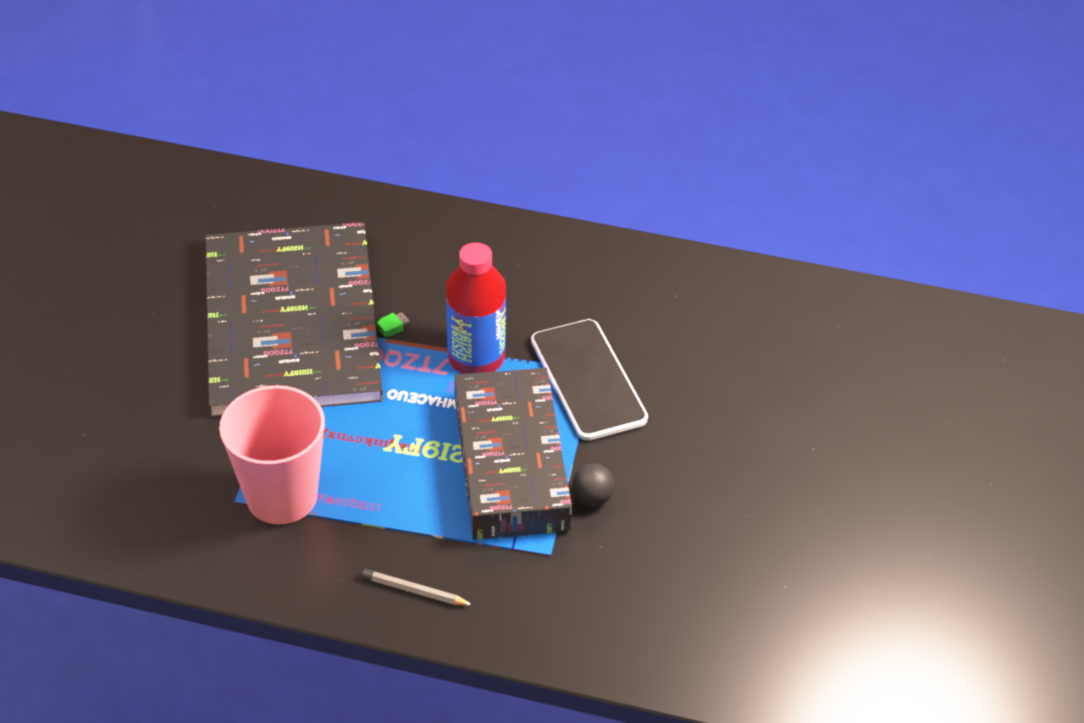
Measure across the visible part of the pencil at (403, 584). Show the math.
True size ≈ 10.0 cm
Opposite edges: (361, 573), (469, 603)
Apparent size = √((469 − 361)² + (603 − 573)²) = 112 px
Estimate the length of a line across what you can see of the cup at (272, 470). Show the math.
True size ≈ 12.5 cm
Opposite edges: (272, 386), (272, 523)
Apparent size = 523 − 386 = 137 px
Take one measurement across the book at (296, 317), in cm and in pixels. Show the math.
True size ≈ 16.5 cm
Opposite edges: (207, 326), (373, 311)
Apparent size = √((373 − 207)² + (326 − 311)²) = 167 px
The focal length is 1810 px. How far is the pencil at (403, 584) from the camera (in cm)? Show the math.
Depth = focal length × true size / apparent size = 1810 × 10.0 / 112 = 161.6 cm
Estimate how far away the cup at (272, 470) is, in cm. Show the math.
Depth = focal length × true size / apparent size = 1810 × 12.5 / 137 = 165.1 cm
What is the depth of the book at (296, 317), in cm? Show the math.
Depth = focal length × true size / apparent size = 1810 × 16.5 / 167 = 178.8 cm
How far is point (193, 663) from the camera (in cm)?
236.2
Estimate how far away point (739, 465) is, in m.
1.71
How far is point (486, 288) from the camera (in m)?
1.71
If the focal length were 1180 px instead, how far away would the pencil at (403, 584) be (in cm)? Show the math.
Depth = focal length × true size / apparent size = 1180 × 10.0 / 112 = 105.4 cm
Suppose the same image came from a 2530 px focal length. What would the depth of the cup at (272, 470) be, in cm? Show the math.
Depth = focal length × true size / apparent size = 2530 × 12.5 / 137 = 230.8 cm
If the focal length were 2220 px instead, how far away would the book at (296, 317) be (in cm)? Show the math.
Depth = focal length × true size / apparent size = 2220 × 16.5 / 167 = 219.3 cm
